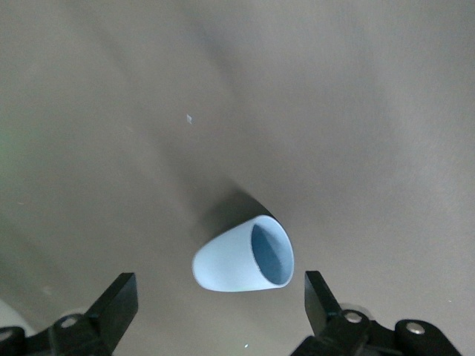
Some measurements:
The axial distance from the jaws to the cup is 124 millimeters.
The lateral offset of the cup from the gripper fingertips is 12 millimeters to the right.
